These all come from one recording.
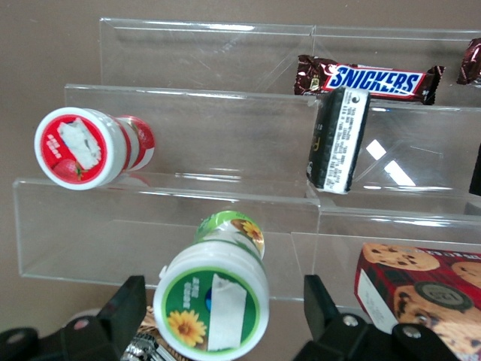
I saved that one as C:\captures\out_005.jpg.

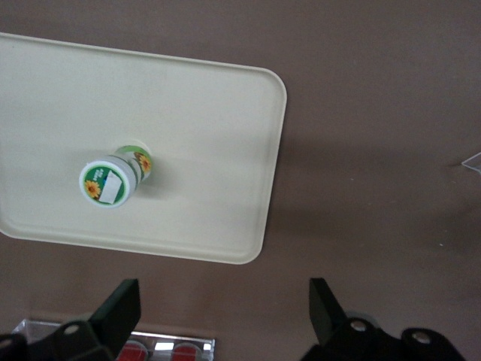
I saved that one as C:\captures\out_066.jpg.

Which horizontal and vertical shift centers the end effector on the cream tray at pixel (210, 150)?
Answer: left by 3.5cm, up by 6.3cm
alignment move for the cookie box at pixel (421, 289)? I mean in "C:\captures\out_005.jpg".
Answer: right by 10.1cm, down by 0.2cm
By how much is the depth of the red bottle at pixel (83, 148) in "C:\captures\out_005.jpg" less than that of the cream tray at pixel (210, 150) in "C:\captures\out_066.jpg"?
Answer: 18.9cm
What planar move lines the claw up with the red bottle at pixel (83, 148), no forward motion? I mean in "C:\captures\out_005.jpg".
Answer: left by 9.5cm, up by 7.0cm
